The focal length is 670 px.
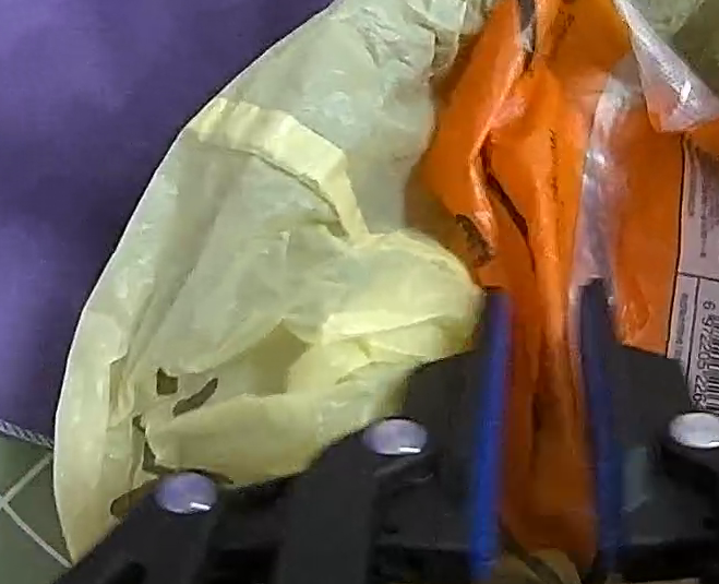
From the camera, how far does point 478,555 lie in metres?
0.07

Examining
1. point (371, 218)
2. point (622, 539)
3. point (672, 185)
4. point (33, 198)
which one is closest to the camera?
point (622, 539)

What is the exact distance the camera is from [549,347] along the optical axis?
110mm

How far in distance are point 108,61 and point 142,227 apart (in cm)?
7.5

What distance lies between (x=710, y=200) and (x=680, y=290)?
0.03 metres

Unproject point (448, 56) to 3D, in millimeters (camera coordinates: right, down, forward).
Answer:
(18, -49, 134)

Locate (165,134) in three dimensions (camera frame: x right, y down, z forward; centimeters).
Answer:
(-5.8, -4.3, 18.8)

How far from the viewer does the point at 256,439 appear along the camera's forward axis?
103mm

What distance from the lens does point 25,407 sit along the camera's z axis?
0.17m

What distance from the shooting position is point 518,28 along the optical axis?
0.431 feet

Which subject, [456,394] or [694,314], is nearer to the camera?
[456,394]

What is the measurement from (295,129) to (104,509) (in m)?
0.08

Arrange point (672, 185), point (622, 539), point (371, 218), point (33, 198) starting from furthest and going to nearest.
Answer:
point (33, 198)
point (672, 185)
point (371, 218)
point (622, 539)

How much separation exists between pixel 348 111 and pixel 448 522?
77 mm

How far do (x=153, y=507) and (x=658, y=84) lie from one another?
0.461ft

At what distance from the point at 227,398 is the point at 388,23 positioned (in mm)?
79

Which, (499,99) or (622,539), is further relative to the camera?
(499,99)

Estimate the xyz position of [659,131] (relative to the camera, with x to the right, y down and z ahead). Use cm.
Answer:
(7.3, -3.8, 14.8)

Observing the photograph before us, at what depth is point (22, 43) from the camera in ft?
0.50

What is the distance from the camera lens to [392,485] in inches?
3.10

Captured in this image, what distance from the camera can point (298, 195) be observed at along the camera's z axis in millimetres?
114

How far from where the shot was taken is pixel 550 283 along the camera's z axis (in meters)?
0.11

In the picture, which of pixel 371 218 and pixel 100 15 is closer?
pixel 371 218
